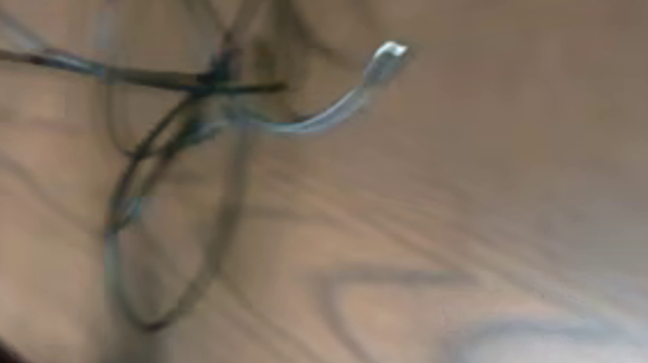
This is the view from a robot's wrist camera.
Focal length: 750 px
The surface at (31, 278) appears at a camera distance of 66.1 cm.
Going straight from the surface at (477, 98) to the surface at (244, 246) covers 18.9 cm.
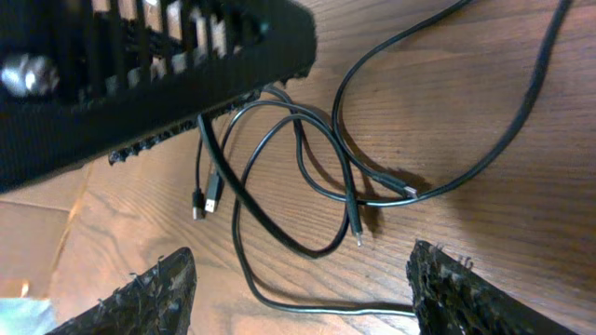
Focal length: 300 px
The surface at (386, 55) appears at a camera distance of 22.4 cm.
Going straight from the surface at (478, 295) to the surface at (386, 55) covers 19.6 cm.
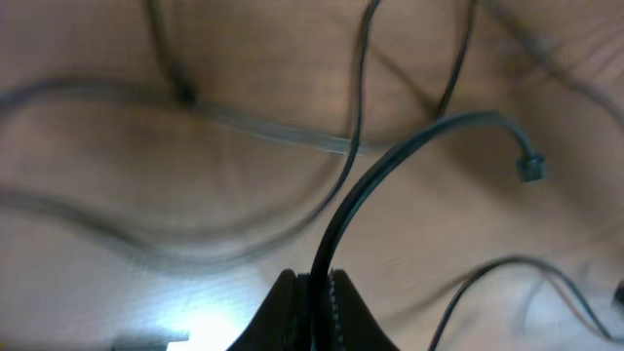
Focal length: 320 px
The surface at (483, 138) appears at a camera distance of 28.3 cm.
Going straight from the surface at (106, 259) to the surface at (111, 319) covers 3.3 cm.
